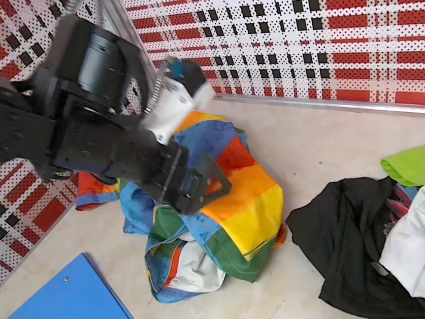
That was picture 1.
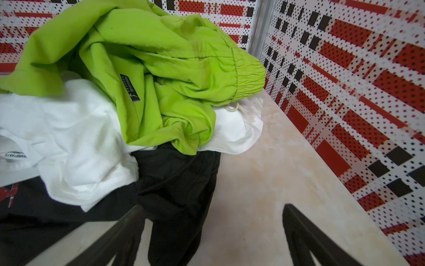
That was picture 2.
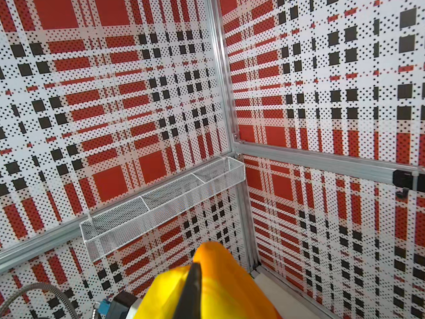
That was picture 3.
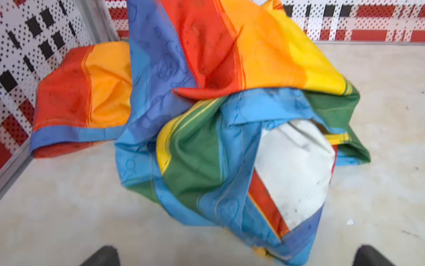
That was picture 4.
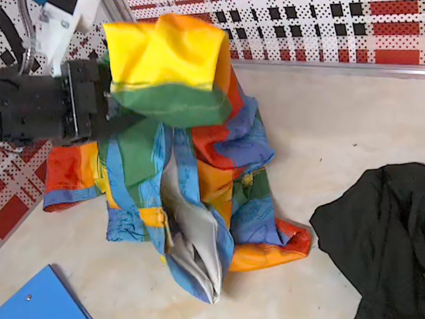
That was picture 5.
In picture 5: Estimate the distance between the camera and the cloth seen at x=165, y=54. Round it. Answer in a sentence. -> The depth at the cloth seen at x=165, y=54 is 35 centimetres.
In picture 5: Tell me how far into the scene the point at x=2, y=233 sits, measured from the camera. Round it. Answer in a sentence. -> The distance between the lens and the point at x=2, y=233 is 79 centimetres.
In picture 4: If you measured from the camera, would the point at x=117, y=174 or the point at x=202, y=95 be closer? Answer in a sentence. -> The nearer to the camera, of the point at x=117, y=174 and the point at x=202, y=95, is the point at x=202, y=95.
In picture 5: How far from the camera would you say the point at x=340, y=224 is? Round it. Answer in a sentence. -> The depth of the point at x=340, y=224 is 45 centimetres.
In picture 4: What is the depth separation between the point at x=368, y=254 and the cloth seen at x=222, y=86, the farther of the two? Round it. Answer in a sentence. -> Compared with the point at x=368, y=254, the cloth seen at x=222, y=86 is farther from the lens by 11 centimetres.
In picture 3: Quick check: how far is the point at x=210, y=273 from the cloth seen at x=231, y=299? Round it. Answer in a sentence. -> A straight line from the point at x=210, y=273 to the cloth seen at x=231, y=299 would be 1 centimetre long.
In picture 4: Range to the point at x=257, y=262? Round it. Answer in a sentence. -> The camera is separated from the point at x=257, y=262 by 19 centimetres.
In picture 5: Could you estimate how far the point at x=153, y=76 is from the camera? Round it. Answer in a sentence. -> The distance between the lens and the point at x=153, y=76 is 36 centimetres.
